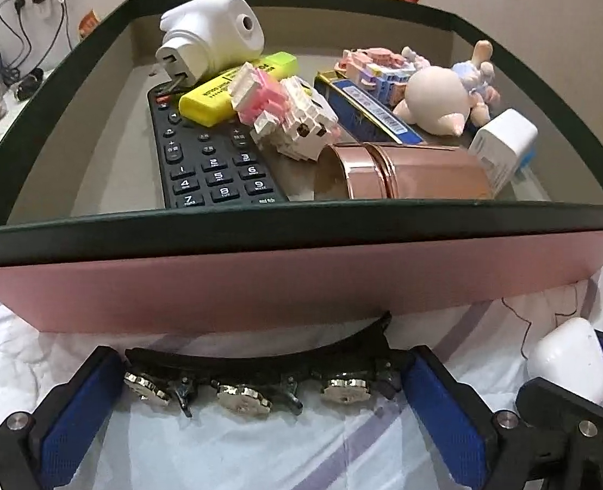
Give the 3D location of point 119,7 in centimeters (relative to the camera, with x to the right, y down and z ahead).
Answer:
(-12.1, -17.1, 16.6)

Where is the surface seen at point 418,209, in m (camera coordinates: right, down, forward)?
(0.027, -0.008, 0.072)

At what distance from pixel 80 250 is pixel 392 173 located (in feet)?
0.275

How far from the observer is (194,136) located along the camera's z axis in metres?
0.138

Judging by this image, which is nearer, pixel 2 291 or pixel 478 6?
pixel 2 291

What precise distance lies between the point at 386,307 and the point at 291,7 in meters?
0.234

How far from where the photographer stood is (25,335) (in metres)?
0.093

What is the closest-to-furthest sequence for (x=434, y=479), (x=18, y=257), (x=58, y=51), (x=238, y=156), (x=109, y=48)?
(x=18, y=257)
(x=434, y=479)
(x=238, y=156)
(x=109, y=48)
(x=58, y=51)

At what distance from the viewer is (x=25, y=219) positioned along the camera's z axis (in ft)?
0.294

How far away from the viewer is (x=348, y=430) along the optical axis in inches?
3.70

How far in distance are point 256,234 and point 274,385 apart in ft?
0.161

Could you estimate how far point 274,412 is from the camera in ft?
0.311

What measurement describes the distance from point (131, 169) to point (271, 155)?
0.069m

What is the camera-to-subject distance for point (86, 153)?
0.468ft

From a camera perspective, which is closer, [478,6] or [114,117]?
[114,117]

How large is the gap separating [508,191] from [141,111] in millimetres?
223

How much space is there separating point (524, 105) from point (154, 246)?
241mm

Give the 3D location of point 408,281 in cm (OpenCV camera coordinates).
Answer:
(3.2, 1.1, 9.6)

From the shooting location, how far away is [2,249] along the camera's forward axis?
0.195ft

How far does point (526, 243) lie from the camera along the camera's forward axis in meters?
0.091

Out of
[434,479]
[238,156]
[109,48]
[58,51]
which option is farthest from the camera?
[58,51]

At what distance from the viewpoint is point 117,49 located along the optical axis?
175 millimetres
